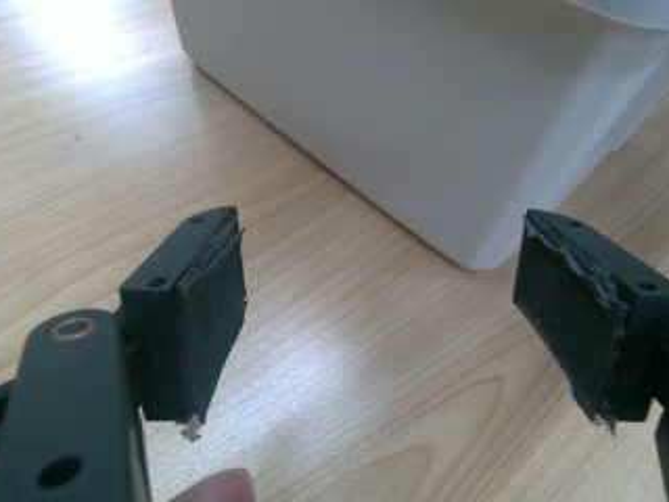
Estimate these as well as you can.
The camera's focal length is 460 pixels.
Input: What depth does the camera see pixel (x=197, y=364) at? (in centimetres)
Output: 8.2 cm
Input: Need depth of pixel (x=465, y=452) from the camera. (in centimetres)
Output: 15.5 cm
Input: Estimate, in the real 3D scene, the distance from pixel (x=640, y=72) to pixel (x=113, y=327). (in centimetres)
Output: 13.5 cm
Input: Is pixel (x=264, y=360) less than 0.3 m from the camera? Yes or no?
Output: yes
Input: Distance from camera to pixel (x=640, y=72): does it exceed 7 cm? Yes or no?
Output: yes
